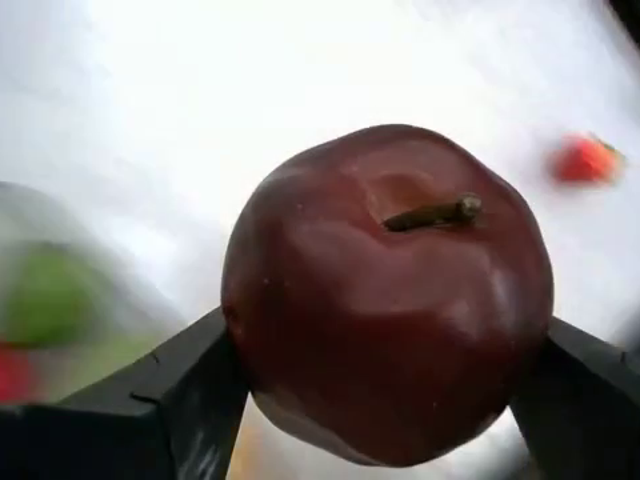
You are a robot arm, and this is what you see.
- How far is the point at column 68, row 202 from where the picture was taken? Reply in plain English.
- The point at column 68, row 202 is at a depth of 23.5 centimeters.
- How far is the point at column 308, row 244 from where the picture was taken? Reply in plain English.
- The point at column 308, row 244 is at a depth of 7.2 centimeters.
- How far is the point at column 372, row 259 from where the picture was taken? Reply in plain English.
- The point at column 372, row 259 is at a depth of 6.9 centimeters.
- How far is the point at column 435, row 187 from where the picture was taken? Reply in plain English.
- The point at column 435, row 187 is at a depth of 7.9 centimeters.
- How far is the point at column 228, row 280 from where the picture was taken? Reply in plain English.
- The point at column 228, row 280 is at a depth of 8.7 centimeters.
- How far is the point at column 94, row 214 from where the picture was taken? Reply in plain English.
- The point at column 94, row 214 is at a depth of 23.7 centimeters.
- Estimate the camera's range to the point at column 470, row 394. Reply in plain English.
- Relative to the camera, the point at column 470, row 394 sits at a depth of 6.8 centimeters.
